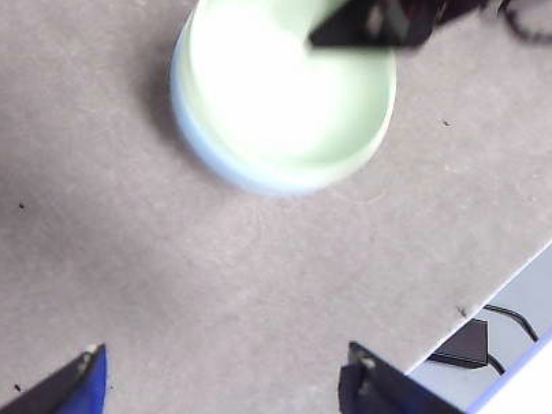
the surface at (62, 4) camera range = 0.49 metres
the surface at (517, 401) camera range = 0.46 metres
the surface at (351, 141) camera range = 0.41 metres
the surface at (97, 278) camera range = 0.41 metres
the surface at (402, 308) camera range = 0.47 metres
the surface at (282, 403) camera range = 0.42 metres
